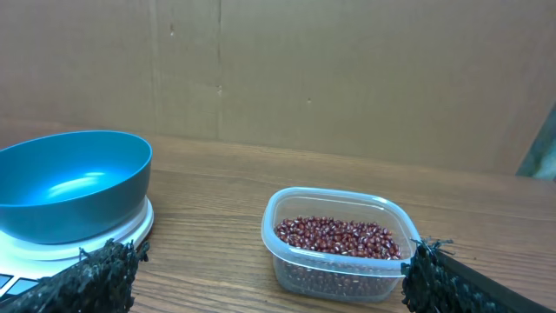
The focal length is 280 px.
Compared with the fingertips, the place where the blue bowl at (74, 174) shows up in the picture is higher.
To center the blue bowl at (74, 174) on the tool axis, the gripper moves 27.1 cm to the left and 10.8 cm down.
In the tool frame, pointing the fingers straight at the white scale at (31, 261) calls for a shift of 24.2 cm to the left and 13.9 cm down.
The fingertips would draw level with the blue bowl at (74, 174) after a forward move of 25.6 cm.
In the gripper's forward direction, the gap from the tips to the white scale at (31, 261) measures 13.4 cm.
